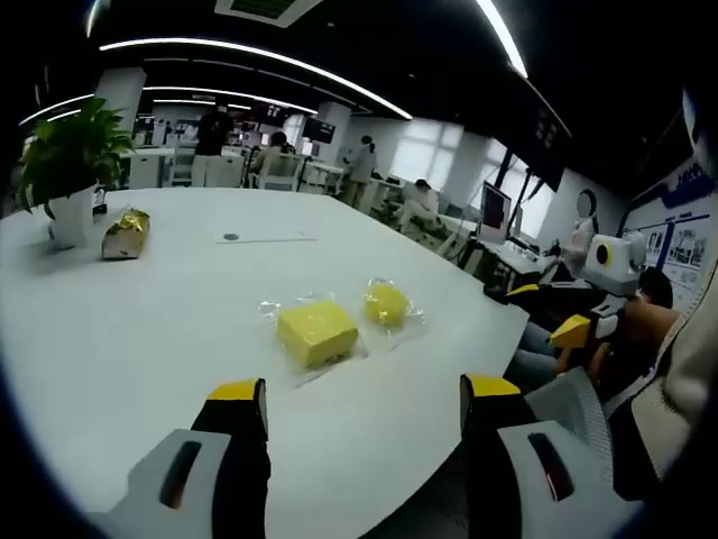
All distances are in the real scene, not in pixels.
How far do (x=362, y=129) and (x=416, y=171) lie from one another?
227.2 cm

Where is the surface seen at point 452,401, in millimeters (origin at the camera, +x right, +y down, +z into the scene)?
(125, 184, 280)

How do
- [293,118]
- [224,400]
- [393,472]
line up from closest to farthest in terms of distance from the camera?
[224,400] → [393,472] → [293,118]

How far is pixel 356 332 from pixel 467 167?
517.3 cm

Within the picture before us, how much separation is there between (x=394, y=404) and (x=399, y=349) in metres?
0.11

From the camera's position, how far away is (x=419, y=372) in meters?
0.32

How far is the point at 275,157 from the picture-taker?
2.44 meters

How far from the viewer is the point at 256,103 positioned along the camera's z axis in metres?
2.44

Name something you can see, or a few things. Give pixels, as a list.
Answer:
- white table (135, 337)

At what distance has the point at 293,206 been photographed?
36.51 inches

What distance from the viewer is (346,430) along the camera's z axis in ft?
0.69

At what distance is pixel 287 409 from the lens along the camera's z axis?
0.697 ft

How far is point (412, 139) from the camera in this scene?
5126mm

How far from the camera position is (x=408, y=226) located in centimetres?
423.8

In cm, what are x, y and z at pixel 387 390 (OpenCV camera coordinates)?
(3.1, 15.5, 27.7)

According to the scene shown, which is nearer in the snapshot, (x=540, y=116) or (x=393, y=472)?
(x=393, y=472)

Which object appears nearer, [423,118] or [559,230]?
[559,230]

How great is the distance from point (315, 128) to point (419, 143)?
2.81 m
